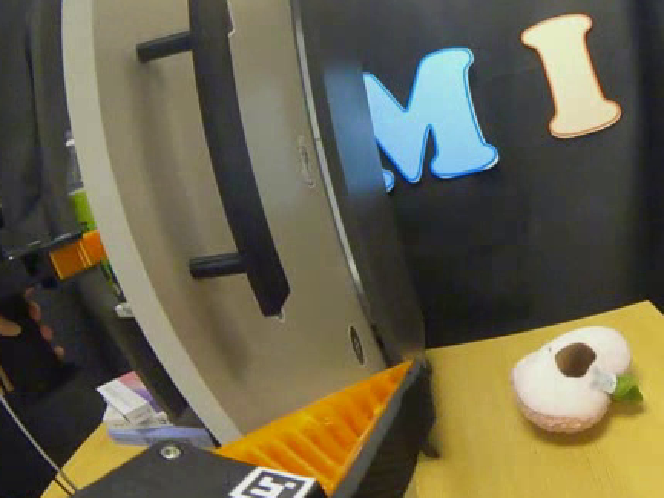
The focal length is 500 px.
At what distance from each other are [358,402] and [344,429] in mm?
16

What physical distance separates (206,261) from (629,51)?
3.417 feet

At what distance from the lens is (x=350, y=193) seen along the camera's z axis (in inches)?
19.32

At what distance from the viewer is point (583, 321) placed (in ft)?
2.898

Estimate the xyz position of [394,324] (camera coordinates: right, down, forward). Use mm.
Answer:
(69, 100, 573)

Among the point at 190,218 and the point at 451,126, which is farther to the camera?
the point at 451,126

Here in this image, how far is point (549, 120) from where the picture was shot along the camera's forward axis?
91.2 cm

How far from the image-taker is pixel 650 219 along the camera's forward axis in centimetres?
89.3

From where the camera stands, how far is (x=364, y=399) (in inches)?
5.77

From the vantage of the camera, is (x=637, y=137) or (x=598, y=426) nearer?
(x=598, y=426)

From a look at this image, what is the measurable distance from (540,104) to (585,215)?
0.290 meters

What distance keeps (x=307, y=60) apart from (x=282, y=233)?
0.216m

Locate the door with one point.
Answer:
(174, 89)

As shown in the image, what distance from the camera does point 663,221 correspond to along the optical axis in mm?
885

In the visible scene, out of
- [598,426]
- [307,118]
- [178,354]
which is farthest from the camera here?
[598,426]

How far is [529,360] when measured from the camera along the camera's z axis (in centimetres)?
67.1

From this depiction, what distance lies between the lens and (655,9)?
0.777m

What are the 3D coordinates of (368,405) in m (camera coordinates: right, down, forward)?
(0.007, 0.054, 0.144)
